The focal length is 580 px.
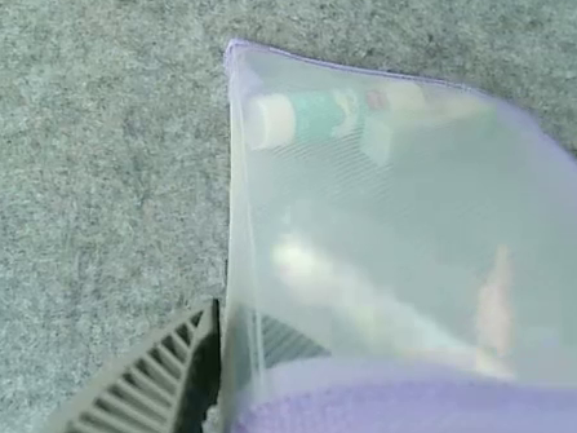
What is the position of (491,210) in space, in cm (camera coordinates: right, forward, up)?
(8.9, 26.1, 0.3)

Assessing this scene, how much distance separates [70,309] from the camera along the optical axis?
254 mm

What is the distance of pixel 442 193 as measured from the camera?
0.259m

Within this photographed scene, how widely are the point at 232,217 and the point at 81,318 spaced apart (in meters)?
0.080

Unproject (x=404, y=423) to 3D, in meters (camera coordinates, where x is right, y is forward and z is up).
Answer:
(0.017, 0.085, -0.030)

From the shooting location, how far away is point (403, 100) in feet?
0.880

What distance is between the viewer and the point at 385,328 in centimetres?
23.8

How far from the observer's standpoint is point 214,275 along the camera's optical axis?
0.854 ft

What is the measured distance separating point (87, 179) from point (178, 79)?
6.2cm

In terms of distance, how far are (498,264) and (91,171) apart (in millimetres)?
184

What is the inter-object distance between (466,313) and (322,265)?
0.210 feet

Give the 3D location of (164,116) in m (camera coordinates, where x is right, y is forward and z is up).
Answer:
(-0.057, 0.265, 0.045)

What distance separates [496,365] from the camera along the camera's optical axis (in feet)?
0.790

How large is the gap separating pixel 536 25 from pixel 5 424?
303mm

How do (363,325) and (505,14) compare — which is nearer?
(363,325)

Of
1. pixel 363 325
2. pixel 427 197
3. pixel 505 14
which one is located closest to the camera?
pixel 363 325

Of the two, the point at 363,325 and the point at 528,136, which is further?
the point at 528,136

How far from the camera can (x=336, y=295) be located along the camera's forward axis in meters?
0.238

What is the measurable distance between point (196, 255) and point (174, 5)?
0.381 ft

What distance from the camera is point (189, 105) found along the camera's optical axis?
10.51 inches

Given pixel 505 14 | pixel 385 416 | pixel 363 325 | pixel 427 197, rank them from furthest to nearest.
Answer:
pixel 505 14, pixel 427 197, pixel 363 325, pixel 385 416

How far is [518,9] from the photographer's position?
28.5 centimetres

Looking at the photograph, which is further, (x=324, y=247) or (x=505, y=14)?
(x=505, y=14)
